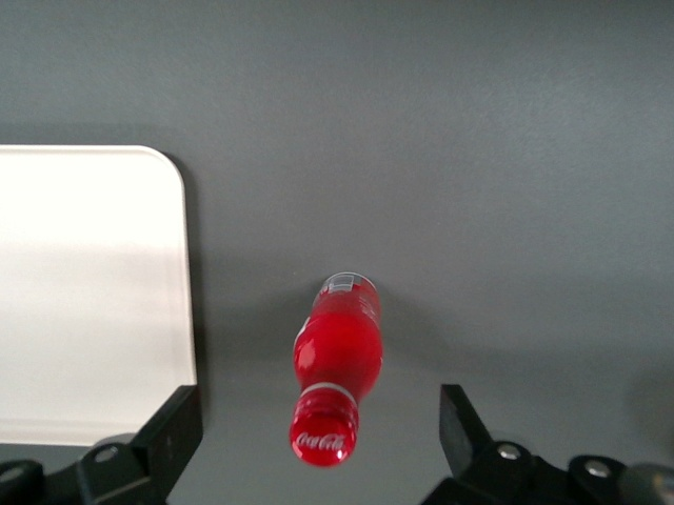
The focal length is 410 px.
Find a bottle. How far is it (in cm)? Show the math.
Pixel: (338, 352)
Edges: (295, 367), (378, 371)
Apparent size = sqrt((378 - 295)^2 + (371 - 367)^2) = 83 px
Physical size: about 4.5 cm
Distance = focal length * physical size / apparent size = 410 * 4.5 / 83 = 22.2 cm
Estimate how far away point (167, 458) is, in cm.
11.5
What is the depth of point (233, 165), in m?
0.331
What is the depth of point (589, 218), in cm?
32.7
